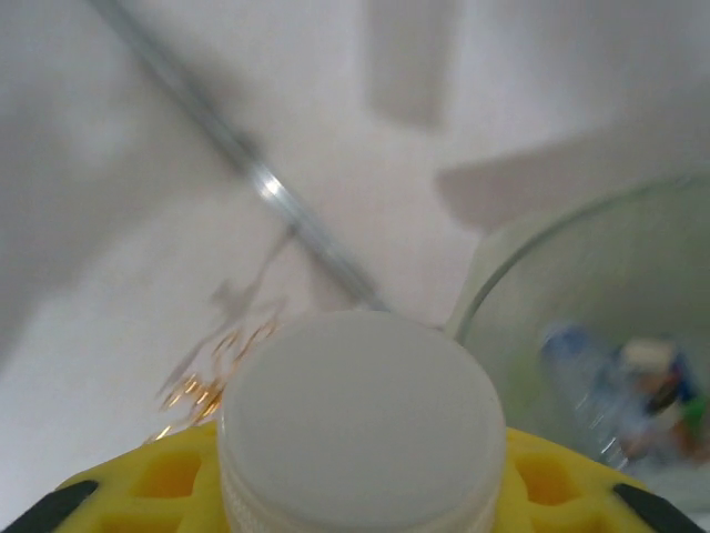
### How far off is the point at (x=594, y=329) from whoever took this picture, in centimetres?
Close to 40.3 centimetres.

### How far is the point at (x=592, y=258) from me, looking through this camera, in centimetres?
That's 38.4 centimetres.

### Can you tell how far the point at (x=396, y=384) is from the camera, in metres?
0.067 metres.

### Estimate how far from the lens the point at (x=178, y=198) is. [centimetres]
Depth: 73.1 centimetres.

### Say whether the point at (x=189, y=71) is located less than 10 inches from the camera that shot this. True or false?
false

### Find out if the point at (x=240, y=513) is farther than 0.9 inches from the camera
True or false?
true

